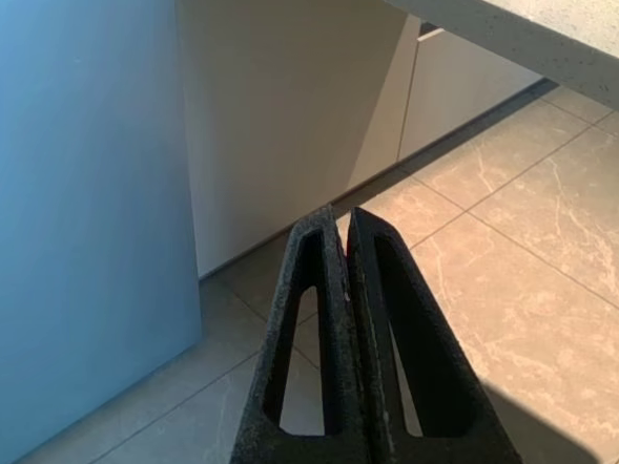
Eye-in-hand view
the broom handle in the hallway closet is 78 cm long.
Find the depth of point (x=423, y=42). Measure in feet. Roughly is fine. Write numbers in words. Five feet.
Which is more close to camera, point (x=576, y=334) or point (x=79, y=44)? Point (x=79, y=44).
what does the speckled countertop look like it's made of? it looks like it's made of stone or something stone-like.
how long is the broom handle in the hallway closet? the broom handle is 78 cm long.
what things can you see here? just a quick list black gripper, tiled floor, pale cabinets, blue panel, speckled countertop
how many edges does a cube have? a cube has twelve edges.
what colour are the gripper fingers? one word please black
